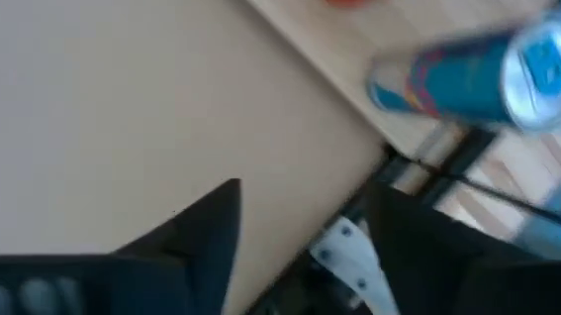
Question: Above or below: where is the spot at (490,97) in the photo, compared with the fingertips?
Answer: above

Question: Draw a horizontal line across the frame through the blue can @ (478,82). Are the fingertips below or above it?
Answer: below

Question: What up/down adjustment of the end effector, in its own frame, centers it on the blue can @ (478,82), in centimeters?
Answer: up by 2.8

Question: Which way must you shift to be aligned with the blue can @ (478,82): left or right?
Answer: right

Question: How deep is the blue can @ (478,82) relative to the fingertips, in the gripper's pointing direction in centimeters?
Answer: 5.4

